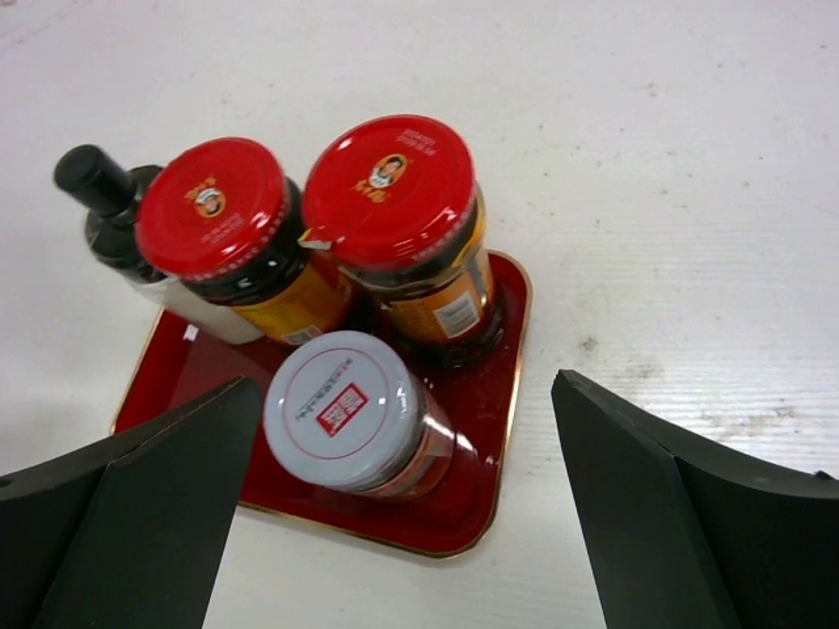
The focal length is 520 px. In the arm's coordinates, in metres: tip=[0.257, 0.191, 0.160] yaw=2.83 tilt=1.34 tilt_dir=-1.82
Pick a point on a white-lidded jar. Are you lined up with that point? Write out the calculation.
White-lidded jar: pixel (354, 425)
Where the gripper would land, going straight down: (480, 468)
Gap right in the image ≈ -0.033 m
Gap up in the image ≈ 0.002 m
Image right, in the arm's axes = (cos(yaw), sin(yaw)) = (cos(2.83), sin(2.83)) = (-0.952, 0.307)
Image up, in the arm's axes = (-sin(yaw), cos(yaw)) = (-0.307, -0.952)
Move = gap right * image right + gap up * image up = -0.033 * (-0.952, 0.307) + 0.002 * (-0.307, -0.952) = (0.031, -0.012) m
New position = tip + move = (0.257, 0.191) + (0.031, -0.012) = (0.288, 0.179) m
Length of the move = sqrt(0.031^2 + (-0.012)^2) = 0.033 m
Lined up (within 0.02 m)? 0.033 >= 0.02, so no
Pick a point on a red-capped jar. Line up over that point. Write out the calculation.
Red-capped jar: pixel (219, 226)
Where the gripper would land, going straight down: (480, 468)
Gap right in the image ≈ -0.075 m
Gap up in the image ≈ 0.072 m
Image right, in the arm's axes = (cos(yaw), sin(yaw)) = (cos(2.83), sin(2.83)) = (-0.952, 0.307)
Image up, in the arm's axes = (-sin(yaw), cos(yaw)) = (-0.307, -0.952)
Move = gap right * image right + gap up * image up = -0.075 * (-0.952, 0.307) + 0.072 * (-0.307, -0.952) = (0.049, -0.092) m
New position = tip + move = (0.257, 0.191) + (0.049, -0.092) = (0.306, 0.099) m
Length of the move = sqrt(0.049^2 + (-0.092)^2) = 0.104 m
Already lined up (within 0.02 m)? 0.104 >= 0.02, so no
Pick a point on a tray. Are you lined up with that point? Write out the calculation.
Tray: pixel (181, 363)
Where the gripper would land, going straight down: (480, 468)
Gap right in the image ≈ -0.195 m
Gap up in the image ≈ 0.078 m
Image right, in the arm's axes = (cos(yaw), sin(yaw)) = (cos(2.83), sin(2.83)) = (-0.952, 0.307)
Image up, in the arm's axes = (-sin(yaw), cos(yaw)) = (-0.307, -0.952)
Move = gap right * image right + gap up * image up = -0.195 * (-0.952, 0.307) + 0.078 * (-0.307, -0.952) = (0.162, -0.134) m
New position = tip + move = (0.257, 0.191) + (0.162, -0.134) = (0.419, 0.057) m
Length of the move = sqrt(0.162^2 + (-0.134)^2) = 0.210 m
Lined up (within 0.02 m)? 0.210 >= 0.02, so no
